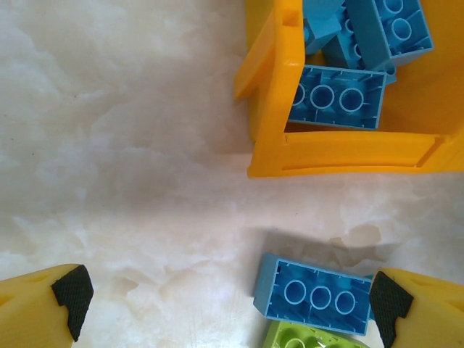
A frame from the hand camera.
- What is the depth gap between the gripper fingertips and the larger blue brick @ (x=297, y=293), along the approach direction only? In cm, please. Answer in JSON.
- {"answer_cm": 4.5}
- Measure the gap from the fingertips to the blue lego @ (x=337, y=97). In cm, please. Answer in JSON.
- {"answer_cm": 11.8}
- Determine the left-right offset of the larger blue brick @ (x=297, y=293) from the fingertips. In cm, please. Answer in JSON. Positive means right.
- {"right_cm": 3.8}
